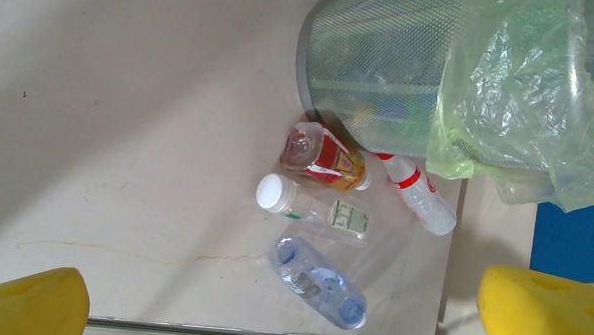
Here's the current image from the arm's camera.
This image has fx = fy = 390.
Compute the lateral displacement of the white-capped bottle at x=319, y=205 from the center of the fingertips. Right: 4.6 cm.
Should the end effector go left or right so it's aligned with the translucent whitish plastic bottle at x=308, y=273? Right.
Looking down the gripper's axis, how far ahead of the tips is the white-capped bottle at x=319, y=205? 29.4 cm.
Checking: how far is the translucent whitish plastic bottle at x=308, y=273 from my camera right now? 43.4 cm.
